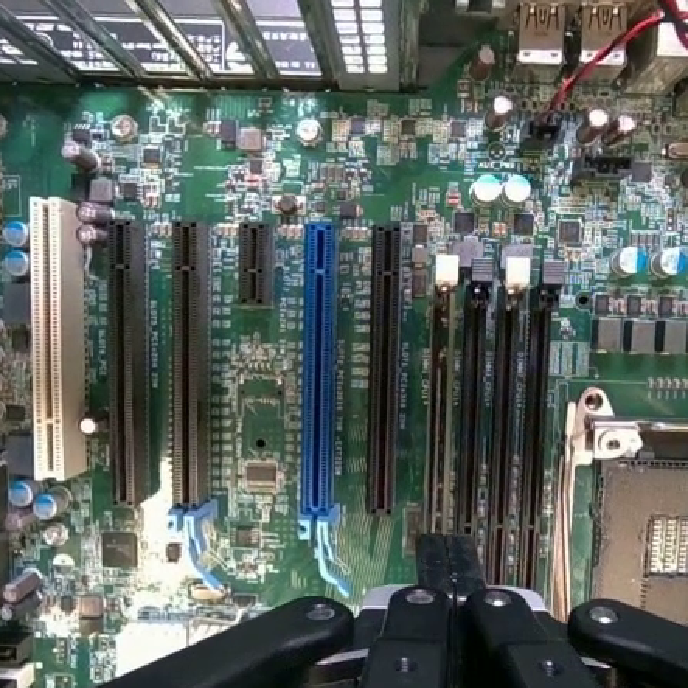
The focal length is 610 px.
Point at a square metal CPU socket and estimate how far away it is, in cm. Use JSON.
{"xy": [685, 527], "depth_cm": 19.7}
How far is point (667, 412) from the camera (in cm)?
19.6
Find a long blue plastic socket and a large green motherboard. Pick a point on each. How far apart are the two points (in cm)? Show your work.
Long blue plastic socket: at (319, 375), depth ≈ 19.1 cm
Large green motherboard: at (263, 413), depth ≈ 19.7 cm
Offset in the image plane ≈ 2.2 cm
Depth offset = 19.7 − 19.1 = 0.6 cm
Total distance = √(offset in the image plane² + depth offset²) = √(2.2² + 0.6²) = 2.3 cm
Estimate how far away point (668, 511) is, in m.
0.20
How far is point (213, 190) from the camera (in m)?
0.19
